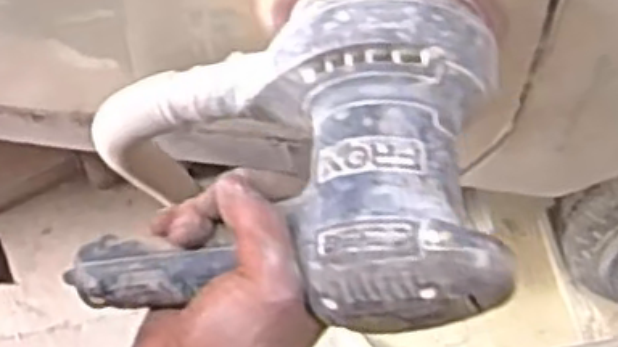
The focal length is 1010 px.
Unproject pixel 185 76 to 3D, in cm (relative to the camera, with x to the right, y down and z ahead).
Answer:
(-6.9, -5.5, 56.9)

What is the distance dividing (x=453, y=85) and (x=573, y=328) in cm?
87.1

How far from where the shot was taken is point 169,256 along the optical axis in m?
0.52

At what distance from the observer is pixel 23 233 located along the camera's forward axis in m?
1.47

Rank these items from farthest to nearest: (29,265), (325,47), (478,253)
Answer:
(29,265)
(325,47)
(478,253)

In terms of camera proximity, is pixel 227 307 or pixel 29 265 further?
pixel 29 265

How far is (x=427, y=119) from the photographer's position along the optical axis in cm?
48.9

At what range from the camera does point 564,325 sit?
129.9cm

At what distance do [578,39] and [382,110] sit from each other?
0.14 meters

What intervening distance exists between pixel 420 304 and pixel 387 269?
23 mm

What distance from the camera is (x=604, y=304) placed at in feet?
4.23

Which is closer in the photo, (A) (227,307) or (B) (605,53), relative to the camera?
(A) (227,307)

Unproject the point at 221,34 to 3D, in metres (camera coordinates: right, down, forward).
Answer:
(-0.052, -0.083, 0.603)

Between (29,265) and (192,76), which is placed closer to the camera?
(192,76)

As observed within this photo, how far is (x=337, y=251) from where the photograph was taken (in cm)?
46.5

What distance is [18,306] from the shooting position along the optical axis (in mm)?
1420

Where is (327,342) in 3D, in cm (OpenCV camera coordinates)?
(2.5, 22.8, 136.8)

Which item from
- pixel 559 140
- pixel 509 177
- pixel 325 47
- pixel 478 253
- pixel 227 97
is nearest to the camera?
pixel 478 253

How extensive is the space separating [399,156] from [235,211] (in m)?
0.08

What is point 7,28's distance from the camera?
0.63 meters

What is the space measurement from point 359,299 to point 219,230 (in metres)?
0.09

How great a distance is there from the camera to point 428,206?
0.47 metres

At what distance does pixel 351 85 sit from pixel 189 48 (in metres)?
0.16
